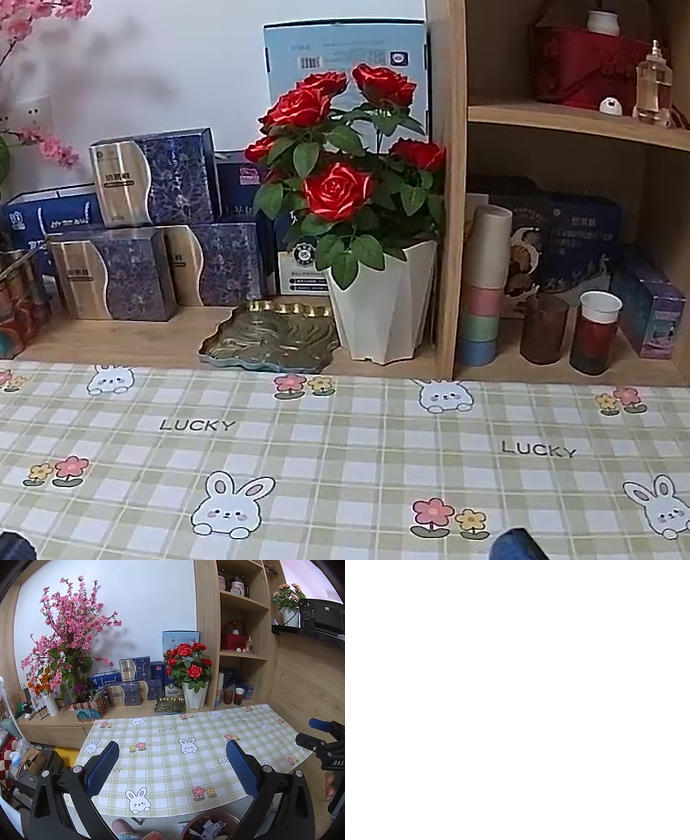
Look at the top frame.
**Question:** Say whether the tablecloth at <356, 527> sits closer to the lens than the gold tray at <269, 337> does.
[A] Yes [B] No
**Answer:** [A]

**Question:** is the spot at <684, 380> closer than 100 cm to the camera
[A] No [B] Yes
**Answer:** [B]

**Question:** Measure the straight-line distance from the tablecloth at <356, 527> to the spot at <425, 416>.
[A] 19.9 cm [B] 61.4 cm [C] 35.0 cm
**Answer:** [A]

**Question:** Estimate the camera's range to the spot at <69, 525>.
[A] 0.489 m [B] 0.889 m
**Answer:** [A]

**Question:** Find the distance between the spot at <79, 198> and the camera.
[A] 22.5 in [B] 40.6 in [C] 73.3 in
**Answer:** [B]

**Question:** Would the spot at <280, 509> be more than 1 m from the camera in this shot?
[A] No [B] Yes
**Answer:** [A]

